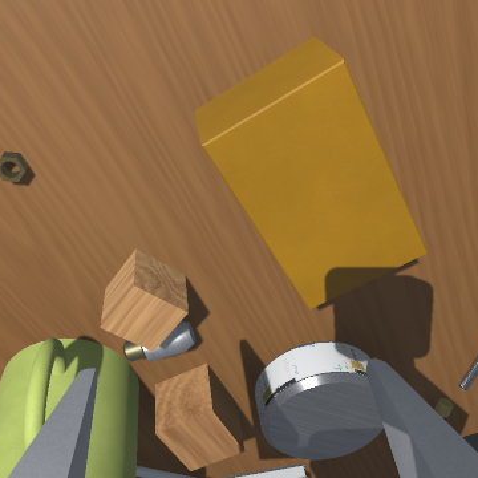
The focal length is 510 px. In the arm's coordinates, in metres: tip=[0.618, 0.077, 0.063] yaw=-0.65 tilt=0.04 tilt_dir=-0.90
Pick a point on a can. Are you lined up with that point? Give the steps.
Can: at (318, 401)
Spot straight below the gripper: (195, 152)
Offset right in the image ~ 0.070 m
Offset up in the image ~ -0.154 m
Image right, in the arm's axes = (cos(yaw), sin(yaw)) = (cos(-0.65), sin(-0.65)) = (0.796, -0.605)
Image up, in the arm's axes = (-sin(yaw), cos(yaw)) = (0.605, 0.796)
Move = offset right * image right + offset up * image up = 0.070 * (0.796, -0.605) + (-0.154) * (0.605, 0.796) = (-0.037, -0.165) m
Target = tip + move = (0.618, 0.077) + (-0.037, -0.165) = (0.581, -0.088) m
Length of the move = sqrt((-0.037)**2 + (-0.165)**2) = 0.169 m
Lined up (within 0.02 m)? 0.169 >= 0.02, so no
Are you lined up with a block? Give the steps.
Block: at (145, 300)
Spot straight below the gripper: (195, 152)
Offset right in the image ~ -0.030 m
Offset up in the image ~ -0.067 m
Image right, in the arm's axes = (cos(yaw), sin(yaw)) = (cos(-0.65), sin(-0.65)) = (0.796, -0.605)
Image up, in the arm's axes = (-sin(yaw), cos(yaw)) = (0.605, 0.796)
Move = offset right * image right + offset up * image up = -0.030 * (0.796, -0.605) + (-0.067) * (0.605, 0.796) = (-0.064, -0.035) m
Target = tip + move = (0.618, 0.077) + (-0.064, -0.035) = (0.554, 0.042) m
Length of the move = sqrt((-0.064)**2 + (-0.035)**2) = 0.073 m
Lined up (within 0.02 m)? 0.073 >= 0.02, so no
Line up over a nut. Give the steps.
Nut: at (5, 171)
Spot straight below the gripper: (195, 152)
Offset right in the image ~ -0.095 m
Offset up in the image ~ -0.003 m
Image right, in the arm's axes = (cos(yaw), sin(yaw)) = (cos(-0.65), sin(-0.65)) = (0.796, -0.605)
Image up, in the arm's axes = (-sin(yaw), cos(yaw)) = (0.605, 0.796)
Move = offset right * image right + offset up * image up = -0.095 * (0.796, -0.605) + (-0.003) * (0.605, 0.796) = (-0.077, 0.055) m
Target = tip + move = (0.618, 0.077) + (-0.077, 0.055) = (0.541, 0.132) m
Length of the move = sqrt((-0.077)**2 + 0.055**2) = 0.095 m
Lined up already (within 0.02 m)? 0.095 >= 0.02, so no
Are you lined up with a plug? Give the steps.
Plug: at (167, 347)
Spot straight below the gripper: (195, 152)
Offset right in the image ~ -0.021 m
Offset up in the image ~ -0.115 m
Image right, in the arm's axes = (cos(yaw), sin(yaw)) = (cos(-0.65), sin(-0.65)) = (0.796, -0.605)
Image up, in the arm's axes = (-sin(yaw), cos(yaw)) = (0.605, 0.796)
Move = offset right * image right + offset up * image up = -0.021 * (0.796, -0.605) + (-0.115) * (0.605, 0.796) = (-0.086, -0.079) m
Target = tip + move = (0.618, 0.077) + (-0.086, -0.079) = (0.532, -0.002) m
Length of the move = sqrt((-0.086)**2 + (-0.079)**2) = 0.117 m
Lined up (within 0.02 m)? 0.117 >= 0.02, so no
